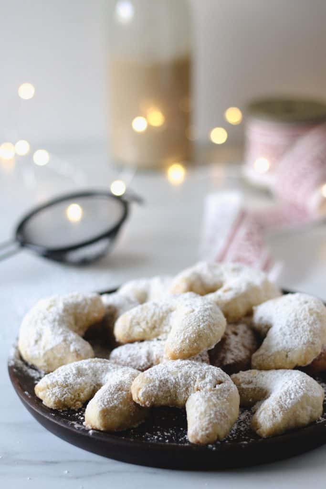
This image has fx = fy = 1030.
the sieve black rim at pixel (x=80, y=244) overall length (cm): 9
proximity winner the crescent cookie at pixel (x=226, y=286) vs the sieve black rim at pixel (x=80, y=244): crescent cookie
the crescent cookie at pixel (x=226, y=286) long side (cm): 6
